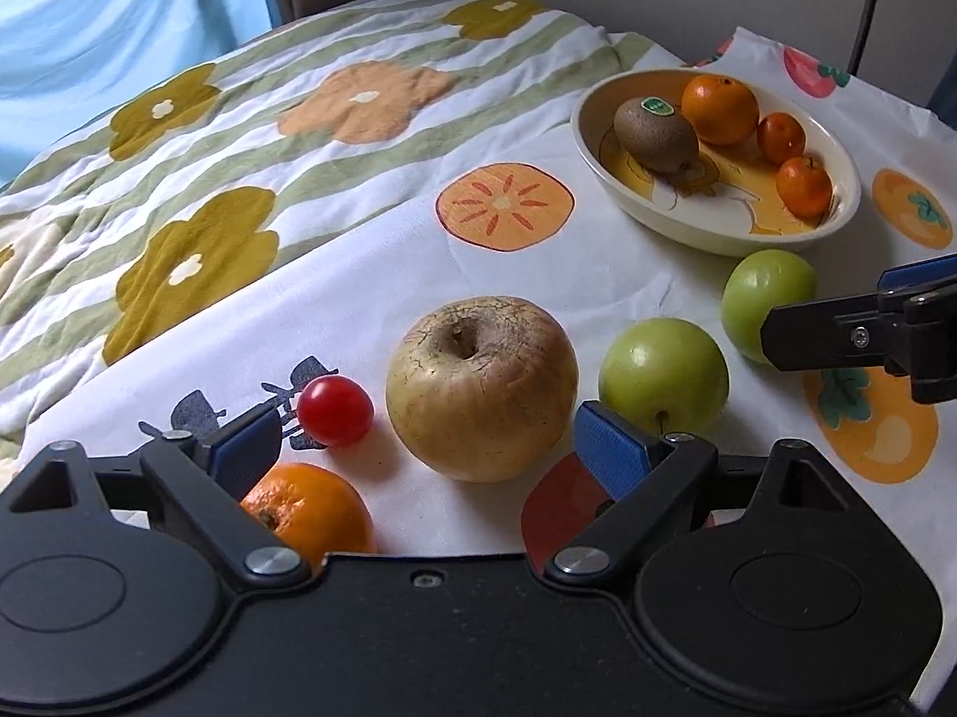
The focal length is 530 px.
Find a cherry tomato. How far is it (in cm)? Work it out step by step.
Location: (333, 407)
Endpoints: (307, 386), (362, 436)
Apparent size = √((362 − 307)² + (436 − 386)²) = 74 px
True size ≈ 3.2 cm
Distance from the camera = focal length × true size / apparent size = 530 × 3.2 / 74 = 22.9 cm
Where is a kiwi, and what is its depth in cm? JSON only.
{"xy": [653, 129], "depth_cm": 28.6}
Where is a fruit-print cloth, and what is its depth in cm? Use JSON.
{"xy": [337, 309], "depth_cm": 27.9}
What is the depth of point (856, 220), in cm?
26.1
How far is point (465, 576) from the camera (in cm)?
6.0
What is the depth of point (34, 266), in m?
0.680
